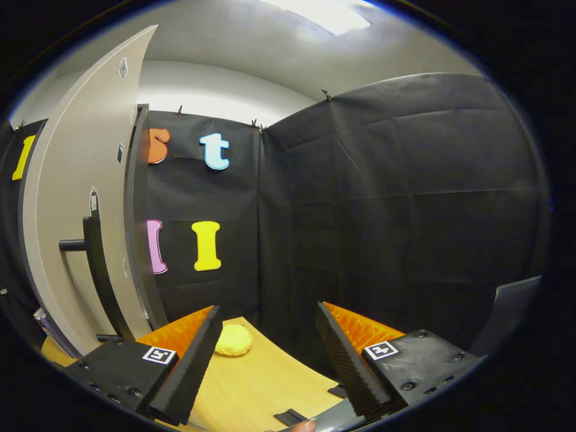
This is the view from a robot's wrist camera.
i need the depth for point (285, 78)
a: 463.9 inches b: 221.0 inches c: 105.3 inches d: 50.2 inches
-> d
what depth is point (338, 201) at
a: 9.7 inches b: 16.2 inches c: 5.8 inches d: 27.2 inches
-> d
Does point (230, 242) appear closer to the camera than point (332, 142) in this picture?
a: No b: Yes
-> a
